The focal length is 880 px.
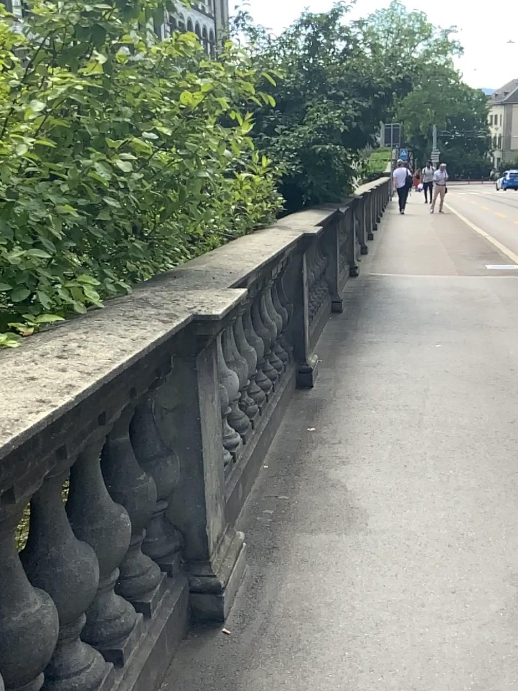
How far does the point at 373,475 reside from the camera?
423cm

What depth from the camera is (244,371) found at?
162 inches

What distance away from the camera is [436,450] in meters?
4.52

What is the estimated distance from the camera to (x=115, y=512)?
233 cm

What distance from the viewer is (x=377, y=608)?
9.73ft

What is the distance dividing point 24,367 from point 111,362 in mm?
182

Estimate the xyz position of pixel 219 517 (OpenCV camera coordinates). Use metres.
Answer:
(-0.14, 0.61, 3.14)

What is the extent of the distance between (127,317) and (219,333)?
745mm

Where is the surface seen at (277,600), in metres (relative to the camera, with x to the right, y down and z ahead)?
(0.07, 0.89, 3.06)

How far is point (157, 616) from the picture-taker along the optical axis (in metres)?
2.47

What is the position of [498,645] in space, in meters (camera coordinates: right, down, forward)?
(0.75, 0.95, 2.70)

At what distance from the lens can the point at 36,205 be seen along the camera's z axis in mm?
2686

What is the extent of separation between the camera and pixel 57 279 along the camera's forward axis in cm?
255

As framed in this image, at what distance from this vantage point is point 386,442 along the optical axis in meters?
4.68
